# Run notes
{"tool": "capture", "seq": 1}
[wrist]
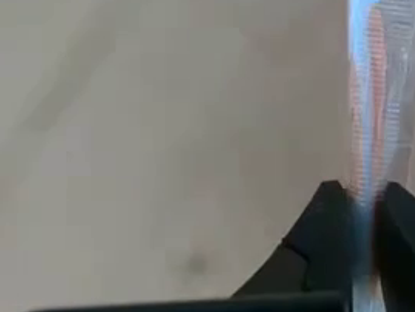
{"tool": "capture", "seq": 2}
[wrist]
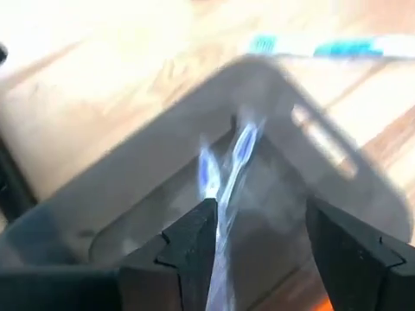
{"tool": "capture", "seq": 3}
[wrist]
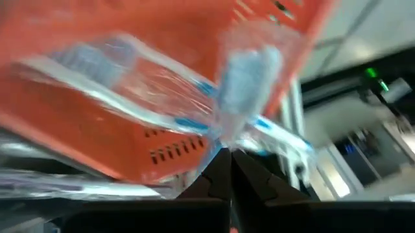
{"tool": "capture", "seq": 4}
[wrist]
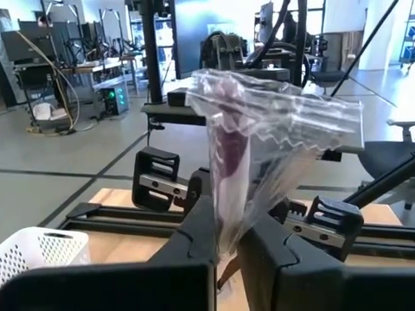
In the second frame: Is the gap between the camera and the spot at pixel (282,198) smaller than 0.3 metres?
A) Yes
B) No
A
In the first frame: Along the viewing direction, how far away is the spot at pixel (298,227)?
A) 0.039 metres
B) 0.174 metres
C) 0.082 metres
C
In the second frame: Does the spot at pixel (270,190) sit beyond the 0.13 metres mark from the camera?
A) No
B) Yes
B
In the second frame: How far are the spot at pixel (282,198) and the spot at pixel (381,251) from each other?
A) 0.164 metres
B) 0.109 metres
A
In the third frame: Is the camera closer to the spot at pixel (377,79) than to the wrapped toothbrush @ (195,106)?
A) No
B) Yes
A
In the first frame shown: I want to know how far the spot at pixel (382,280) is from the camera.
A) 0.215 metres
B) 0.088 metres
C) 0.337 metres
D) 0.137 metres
B
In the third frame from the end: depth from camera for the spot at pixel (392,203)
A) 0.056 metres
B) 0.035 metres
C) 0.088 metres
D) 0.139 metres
D
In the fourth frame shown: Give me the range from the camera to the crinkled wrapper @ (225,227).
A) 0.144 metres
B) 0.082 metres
B
